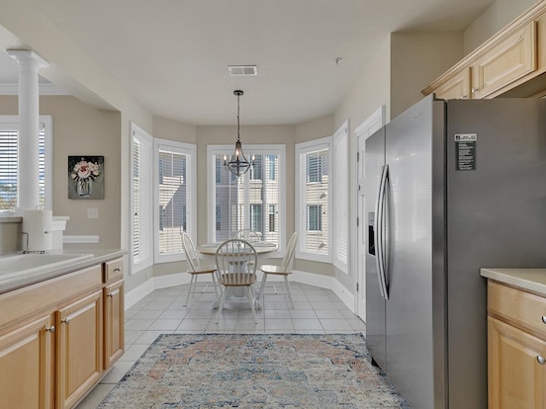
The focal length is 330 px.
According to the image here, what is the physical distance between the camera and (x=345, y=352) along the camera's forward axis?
9.30 ft

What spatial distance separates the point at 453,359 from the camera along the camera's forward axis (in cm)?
172

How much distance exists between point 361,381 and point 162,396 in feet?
4.48

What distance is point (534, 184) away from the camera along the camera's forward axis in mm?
1728

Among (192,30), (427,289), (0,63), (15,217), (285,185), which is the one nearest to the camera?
(427,289)

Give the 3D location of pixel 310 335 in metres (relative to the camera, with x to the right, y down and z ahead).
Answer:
(0.35, 1.27, 3.20)

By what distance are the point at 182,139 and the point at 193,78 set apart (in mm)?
2009

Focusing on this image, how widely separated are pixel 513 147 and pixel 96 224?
3982 mm

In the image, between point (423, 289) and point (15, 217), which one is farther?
point (15, 217)

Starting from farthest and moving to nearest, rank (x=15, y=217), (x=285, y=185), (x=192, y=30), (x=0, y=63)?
(x=285, y=185) → (x=0, y=63) → (x=192, y=30) → (x=15, y=217)

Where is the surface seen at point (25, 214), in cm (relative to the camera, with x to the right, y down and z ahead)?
(-168, 7, 216)

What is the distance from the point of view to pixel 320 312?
397 cm

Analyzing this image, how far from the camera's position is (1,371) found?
1.29 metres

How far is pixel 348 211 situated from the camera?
14.3ft

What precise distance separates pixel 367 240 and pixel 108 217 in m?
2.98

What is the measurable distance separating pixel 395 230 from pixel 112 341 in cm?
207

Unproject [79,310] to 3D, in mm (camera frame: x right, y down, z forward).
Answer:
(-1140, 627, 1885)

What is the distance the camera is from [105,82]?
3.49 meters

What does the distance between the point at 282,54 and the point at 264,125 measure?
8.75 feet

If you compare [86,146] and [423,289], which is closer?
[423,289]

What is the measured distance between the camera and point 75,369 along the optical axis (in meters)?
1.82

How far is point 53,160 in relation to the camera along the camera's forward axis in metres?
3.83

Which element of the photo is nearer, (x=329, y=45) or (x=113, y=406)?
(x=113, y=406)
